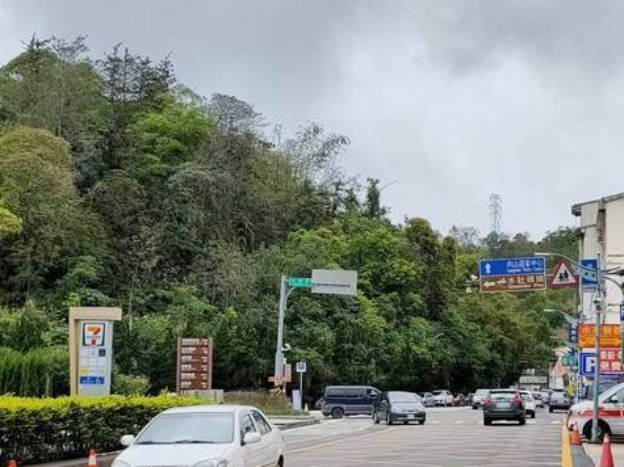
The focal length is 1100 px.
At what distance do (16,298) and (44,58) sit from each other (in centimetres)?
2519

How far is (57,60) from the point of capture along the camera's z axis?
7820cm

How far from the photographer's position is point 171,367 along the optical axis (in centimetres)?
5348

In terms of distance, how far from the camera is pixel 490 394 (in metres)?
43.6

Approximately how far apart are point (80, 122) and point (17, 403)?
55.6 m

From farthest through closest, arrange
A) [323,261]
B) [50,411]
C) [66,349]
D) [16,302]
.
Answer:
[323,261] > [16,302] > [66,349] > [50,411]

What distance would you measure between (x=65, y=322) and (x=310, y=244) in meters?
19.0

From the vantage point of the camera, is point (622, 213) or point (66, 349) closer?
point (66, 349)

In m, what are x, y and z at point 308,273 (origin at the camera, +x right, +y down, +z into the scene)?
(-0.24, 2.48, 68.28)

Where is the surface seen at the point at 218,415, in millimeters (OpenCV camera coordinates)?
(-1299, 2538, 15406)

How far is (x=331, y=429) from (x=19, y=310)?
2123 centimetres

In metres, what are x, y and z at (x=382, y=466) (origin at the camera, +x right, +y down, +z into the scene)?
(1.44, 4.73, 22.27)

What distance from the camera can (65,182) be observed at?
6248 cm

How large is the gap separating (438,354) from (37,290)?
30508mm

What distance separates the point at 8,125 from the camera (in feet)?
237

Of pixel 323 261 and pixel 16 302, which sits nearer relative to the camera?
pixel 16 302

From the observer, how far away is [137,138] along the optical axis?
76023 mm

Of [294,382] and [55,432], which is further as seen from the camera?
[294,382]

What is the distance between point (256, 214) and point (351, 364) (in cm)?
1395

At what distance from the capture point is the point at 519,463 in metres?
22.3

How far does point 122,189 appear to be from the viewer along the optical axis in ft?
224

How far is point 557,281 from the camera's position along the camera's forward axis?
34.9 meters

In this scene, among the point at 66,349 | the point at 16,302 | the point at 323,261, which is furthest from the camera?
the point at 323,261
